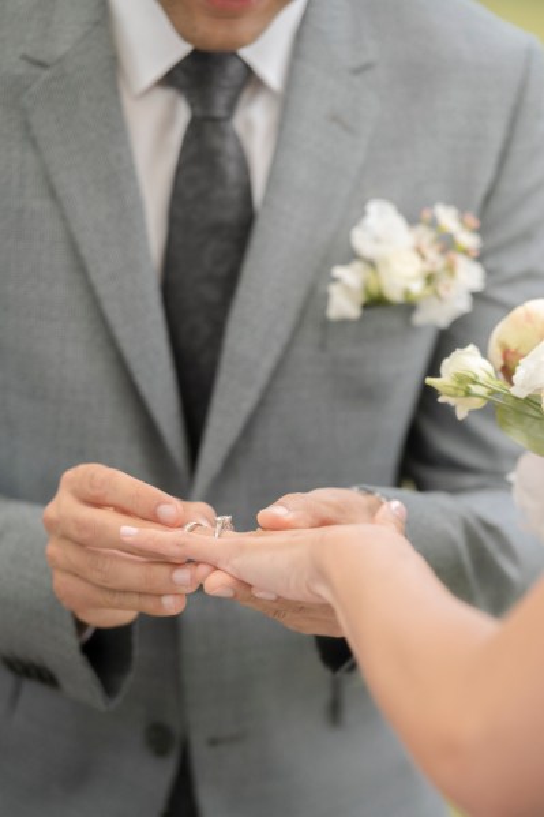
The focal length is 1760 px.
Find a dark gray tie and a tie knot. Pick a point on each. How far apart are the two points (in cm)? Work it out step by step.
Dark gray tie: pixel (205, 225), depth ≈ 144.9 cm
Tie knot: pixel (210, 82), depth ≈ 143.9 cm
Difference across the image ≈ 11.6 cm
Depth difference = 144.9 - 143.9 = 1.0 cm
Distance = √(difference across the image² + depth difference²) = √(11.6² + 1.0²) = 11.6 cm
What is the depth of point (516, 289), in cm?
148.3
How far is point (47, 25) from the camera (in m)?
1.443
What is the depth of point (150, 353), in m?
1.416
